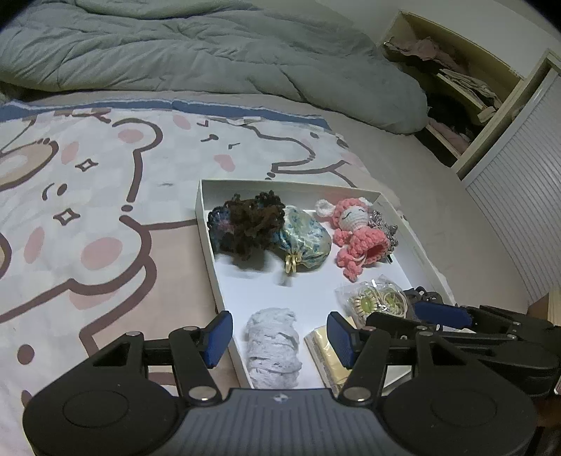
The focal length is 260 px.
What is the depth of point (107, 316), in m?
0.20
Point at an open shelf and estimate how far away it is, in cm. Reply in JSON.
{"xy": [456, 89], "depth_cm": 80.4}
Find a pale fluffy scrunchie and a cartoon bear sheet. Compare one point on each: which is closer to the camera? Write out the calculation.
Pale fluffy scrunchie: at (274, 347), depth ≈ 20.6 cm
Cartoon bear sheet: at (88, 210), depth ≈ 24.9 cm
Compare the depths: 20.6 < 24.9
Closer to the camera: pale fluffy scrunchie
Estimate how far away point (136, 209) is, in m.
0.28
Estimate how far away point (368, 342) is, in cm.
8.9
